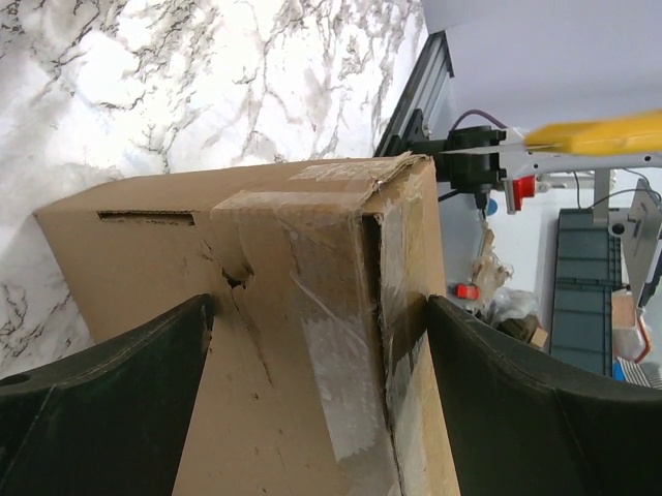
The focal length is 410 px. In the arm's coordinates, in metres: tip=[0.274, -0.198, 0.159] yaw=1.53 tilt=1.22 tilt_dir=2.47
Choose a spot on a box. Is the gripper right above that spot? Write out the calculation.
Box: at (318, 258)
Going straight down, the gripper lands at: (316, 304)
Gap right in the picture ≈ -0.031 m
Gap up in the picture ≈ 0.018 m
Picture right, in the arm's axes = (cos(yaw), sin(yaw)) = (cos(1.53), sin(1.53)) = (0.041, 0.999)
Picture up, in the arm's axes = (-sin(yaw), cos(yaw)) = (-0.999, 0.041)
Move = gap right · picture right + gap up · picture up = -0.031 · (0.041, 0.999) + 0.018 · (-0.999, 0.041) = (-0.019, -0.030) m
Target = tip + move = (0.274, -0.198) + (-0.019, -0.030) = (0.255, -0.228) m
Length of the move = √((-0.019)² + (-0.030)²) = 0.036 m
Lined up (within 0.02 m)? 0.036 ≥ 0.02, so no
